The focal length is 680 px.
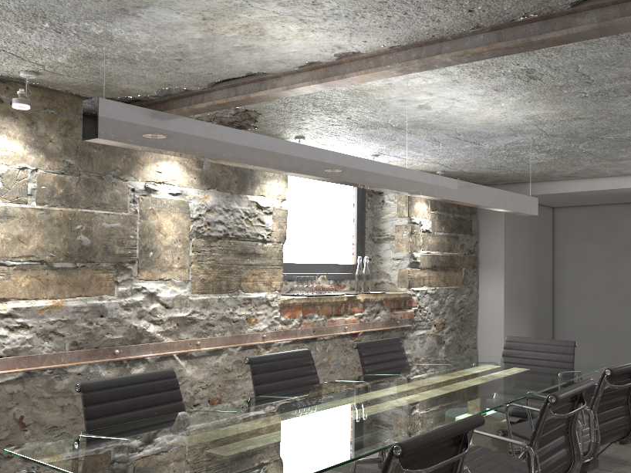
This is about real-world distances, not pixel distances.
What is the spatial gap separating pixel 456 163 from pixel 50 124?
3.32 meters

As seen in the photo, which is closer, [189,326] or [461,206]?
[189,326]

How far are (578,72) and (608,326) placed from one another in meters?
5.26

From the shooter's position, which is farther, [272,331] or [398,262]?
[398,262]

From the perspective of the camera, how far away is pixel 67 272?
3.48 meters

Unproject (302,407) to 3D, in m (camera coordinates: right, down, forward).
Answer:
(-0.05, 0.70, 2.79)

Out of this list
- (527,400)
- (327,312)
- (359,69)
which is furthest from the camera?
(327,312)

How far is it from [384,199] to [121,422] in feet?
12.8

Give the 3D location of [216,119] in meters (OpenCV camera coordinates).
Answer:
(-0.60, -0.70, 4.16)

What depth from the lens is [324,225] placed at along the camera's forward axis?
5.70 m

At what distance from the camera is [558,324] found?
25.7 ft

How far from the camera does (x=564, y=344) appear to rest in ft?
14.0

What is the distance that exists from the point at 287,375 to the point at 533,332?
15.3ft

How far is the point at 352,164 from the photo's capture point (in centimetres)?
278

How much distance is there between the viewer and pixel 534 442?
8.07ft

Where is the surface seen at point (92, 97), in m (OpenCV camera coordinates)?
(-1.16, -0.72, 3.61)

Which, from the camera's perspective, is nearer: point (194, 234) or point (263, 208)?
point (194, 234)

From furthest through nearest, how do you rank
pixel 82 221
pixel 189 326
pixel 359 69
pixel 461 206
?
pixel 461 206
pixel 189 326
pixel 82 221
pixel 359 69

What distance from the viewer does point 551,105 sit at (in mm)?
3570

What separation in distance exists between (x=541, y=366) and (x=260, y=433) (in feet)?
7.44

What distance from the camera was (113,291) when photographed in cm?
368

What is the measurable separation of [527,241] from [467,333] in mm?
1287

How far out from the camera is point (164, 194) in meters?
3.96
